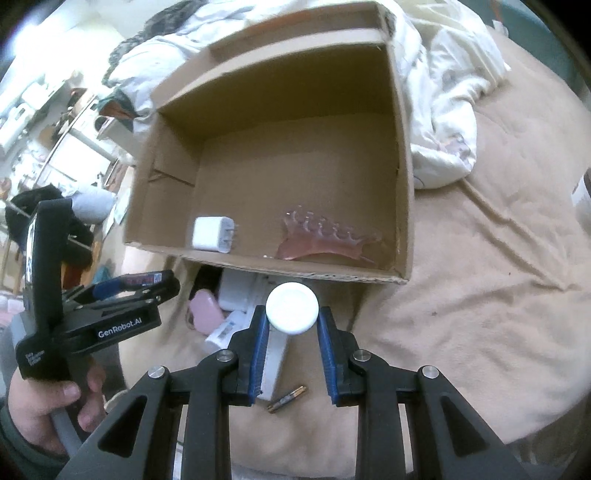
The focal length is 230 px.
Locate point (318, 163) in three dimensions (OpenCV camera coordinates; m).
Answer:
(0.026, -0.099, 0.230)

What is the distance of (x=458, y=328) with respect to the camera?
15.1cm

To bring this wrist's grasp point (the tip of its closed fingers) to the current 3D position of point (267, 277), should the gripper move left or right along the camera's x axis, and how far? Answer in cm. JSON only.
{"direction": "left", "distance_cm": 2.7}

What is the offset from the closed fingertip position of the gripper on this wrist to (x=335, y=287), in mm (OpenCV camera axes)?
(37, -7, 74)

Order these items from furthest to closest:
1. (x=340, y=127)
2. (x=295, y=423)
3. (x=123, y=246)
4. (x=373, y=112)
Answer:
(x=123, y=246) > (x=340, y=127) > (x=373, y=112) > (x=295, y=423)

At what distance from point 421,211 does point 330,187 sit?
3.78 inches

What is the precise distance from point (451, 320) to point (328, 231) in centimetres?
14.3

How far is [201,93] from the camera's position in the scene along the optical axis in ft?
0.621

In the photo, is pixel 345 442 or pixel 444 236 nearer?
pixel 345 442

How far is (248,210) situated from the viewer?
0.259 m

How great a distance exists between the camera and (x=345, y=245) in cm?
20.8

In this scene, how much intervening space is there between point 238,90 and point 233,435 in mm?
369

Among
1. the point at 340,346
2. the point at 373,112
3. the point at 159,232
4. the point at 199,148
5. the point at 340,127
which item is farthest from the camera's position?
the point at 199,148

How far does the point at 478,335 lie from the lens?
14.1cm

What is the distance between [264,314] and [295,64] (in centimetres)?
20.2

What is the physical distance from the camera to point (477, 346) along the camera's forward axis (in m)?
0.139

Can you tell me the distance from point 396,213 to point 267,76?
18.1cm

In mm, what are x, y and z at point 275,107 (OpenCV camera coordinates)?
(-21, -170, 221)

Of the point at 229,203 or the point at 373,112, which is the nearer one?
the point at 373,112

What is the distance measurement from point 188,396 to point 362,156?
0.239 m

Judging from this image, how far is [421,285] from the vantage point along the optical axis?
0.176 meters

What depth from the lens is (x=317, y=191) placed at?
22.8 centimetres

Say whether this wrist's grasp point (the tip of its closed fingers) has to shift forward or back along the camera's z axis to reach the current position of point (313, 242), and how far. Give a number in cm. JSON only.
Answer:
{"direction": "forward", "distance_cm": 9.0}

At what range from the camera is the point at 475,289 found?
0.506ft

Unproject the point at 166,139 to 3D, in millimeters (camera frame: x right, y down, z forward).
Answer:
(-170, -154, 238)

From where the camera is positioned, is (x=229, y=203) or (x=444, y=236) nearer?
(x=444, y=236)

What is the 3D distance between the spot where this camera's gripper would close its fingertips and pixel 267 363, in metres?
0.084
